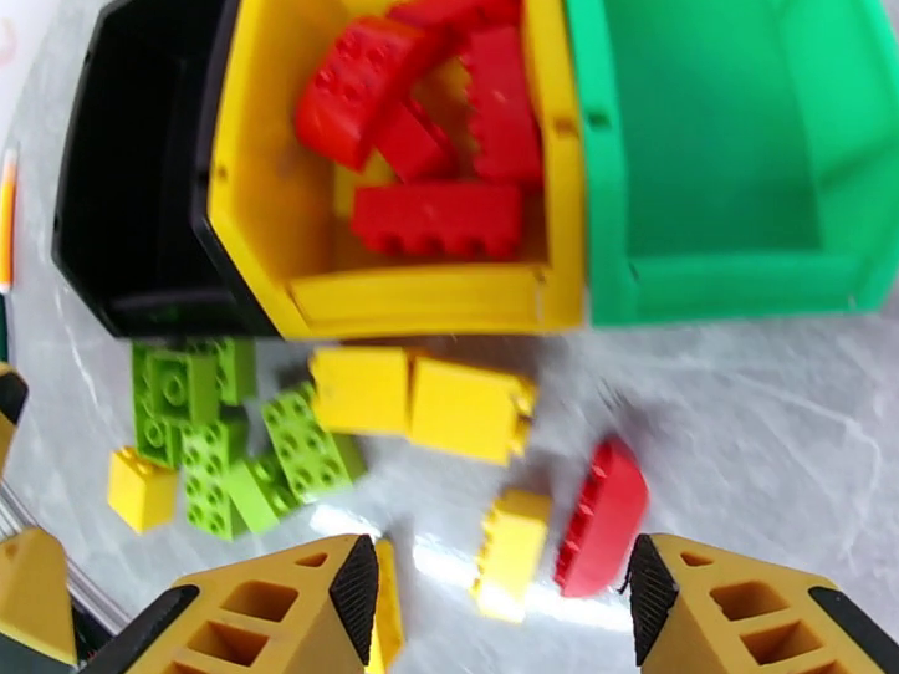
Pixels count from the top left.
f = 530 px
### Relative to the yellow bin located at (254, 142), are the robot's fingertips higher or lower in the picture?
lower

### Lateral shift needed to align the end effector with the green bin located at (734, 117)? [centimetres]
10cm right

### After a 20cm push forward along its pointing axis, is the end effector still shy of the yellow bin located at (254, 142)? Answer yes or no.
no

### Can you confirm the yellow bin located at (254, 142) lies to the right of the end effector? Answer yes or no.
no

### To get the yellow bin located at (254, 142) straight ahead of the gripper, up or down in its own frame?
up

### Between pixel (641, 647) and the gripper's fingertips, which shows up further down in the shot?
pixel (641, 647)

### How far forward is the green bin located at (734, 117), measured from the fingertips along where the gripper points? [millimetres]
roughly 159mm

